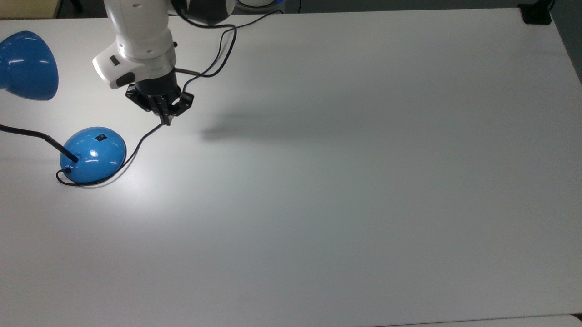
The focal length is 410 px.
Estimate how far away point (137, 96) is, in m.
0.79
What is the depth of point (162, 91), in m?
0.73
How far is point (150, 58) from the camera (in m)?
0.65
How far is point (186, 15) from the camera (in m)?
0.67
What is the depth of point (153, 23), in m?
0.59
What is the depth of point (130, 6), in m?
0.56
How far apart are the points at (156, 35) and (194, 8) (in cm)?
7.7
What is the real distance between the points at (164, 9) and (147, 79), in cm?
14.0
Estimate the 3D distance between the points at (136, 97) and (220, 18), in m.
0.25
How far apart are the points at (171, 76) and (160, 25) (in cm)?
12.7
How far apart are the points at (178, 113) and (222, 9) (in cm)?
24.8
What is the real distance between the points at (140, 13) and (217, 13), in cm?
12.6
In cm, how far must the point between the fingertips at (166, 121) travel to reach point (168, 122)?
1.2
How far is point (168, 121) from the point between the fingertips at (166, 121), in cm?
1.4
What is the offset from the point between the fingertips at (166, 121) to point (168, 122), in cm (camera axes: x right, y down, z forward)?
0.8, 0.3, -1.1
